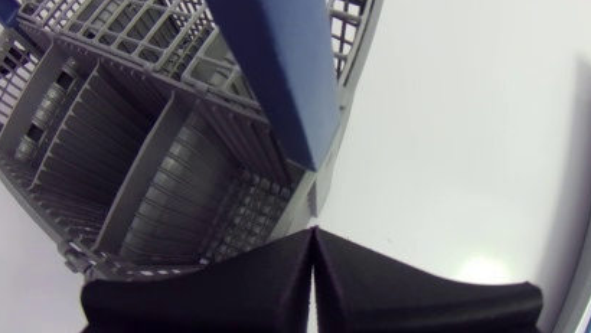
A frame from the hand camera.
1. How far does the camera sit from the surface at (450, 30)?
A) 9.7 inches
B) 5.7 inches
A
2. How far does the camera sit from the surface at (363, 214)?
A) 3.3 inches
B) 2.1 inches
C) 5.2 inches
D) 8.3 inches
D
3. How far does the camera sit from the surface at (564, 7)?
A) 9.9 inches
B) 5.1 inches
A
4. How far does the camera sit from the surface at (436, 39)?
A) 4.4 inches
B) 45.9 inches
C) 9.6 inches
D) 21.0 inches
C
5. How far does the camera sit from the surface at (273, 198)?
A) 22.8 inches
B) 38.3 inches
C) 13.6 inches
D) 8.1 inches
D
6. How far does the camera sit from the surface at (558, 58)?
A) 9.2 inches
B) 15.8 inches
A
